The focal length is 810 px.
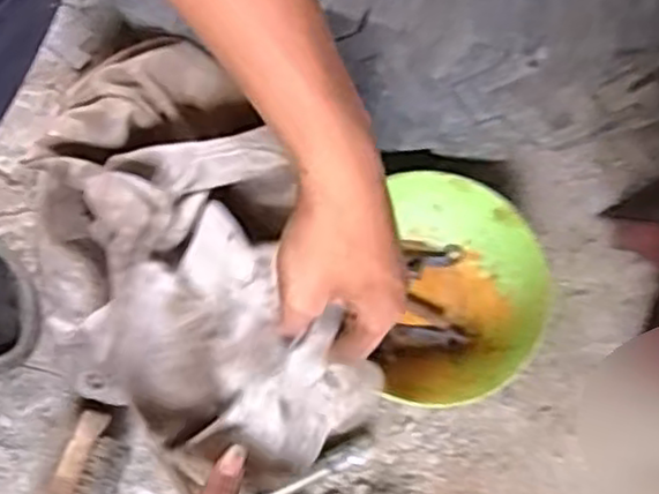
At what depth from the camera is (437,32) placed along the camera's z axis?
1.994 feet

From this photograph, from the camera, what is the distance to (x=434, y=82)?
633mm

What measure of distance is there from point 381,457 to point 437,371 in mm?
91

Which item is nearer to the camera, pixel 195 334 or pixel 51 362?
pixel 195 334

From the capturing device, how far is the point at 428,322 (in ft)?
2.477

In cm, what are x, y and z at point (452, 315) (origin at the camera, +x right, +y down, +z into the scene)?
(10.6, 6.3, 76.1)

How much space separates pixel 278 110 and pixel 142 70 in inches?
11.00

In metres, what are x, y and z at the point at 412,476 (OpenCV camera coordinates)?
(0.070, 0.202, 0.734)

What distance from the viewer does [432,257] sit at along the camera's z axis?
77.6 centimetres

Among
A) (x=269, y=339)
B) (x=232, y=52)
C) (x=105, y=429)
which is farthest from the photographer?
(x=105, y=429)

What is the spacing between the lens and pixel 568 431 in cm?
76.8

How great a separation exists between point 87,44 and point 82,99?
14.4 cm

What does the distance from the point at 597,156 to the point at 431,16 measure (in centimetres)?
31.1

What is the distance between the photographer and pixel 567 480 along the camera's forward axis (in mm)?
755

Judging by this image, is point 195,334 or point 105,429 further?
point 105,429

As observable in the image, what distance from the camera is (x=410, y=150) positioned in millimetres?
726

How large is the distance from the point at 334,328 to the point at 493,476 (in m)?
0.325

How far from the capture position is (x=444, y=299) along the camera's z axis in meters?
0.765

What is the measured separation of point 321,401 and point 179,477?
0.155m

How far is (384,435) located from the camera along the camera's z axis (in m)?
0.736

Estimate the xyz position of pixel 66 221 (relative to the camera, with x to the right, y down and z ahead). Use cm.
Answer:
(-22.1, -2.3, 65.6)

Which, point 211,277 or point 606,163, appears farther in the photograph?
point 606,163

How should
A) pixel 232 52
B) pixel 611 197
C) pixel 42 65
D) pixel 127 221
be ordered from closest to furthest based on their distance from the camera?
pixel 232 52 → pixel 127 221 → pixel 42 65 → pixel 611 197
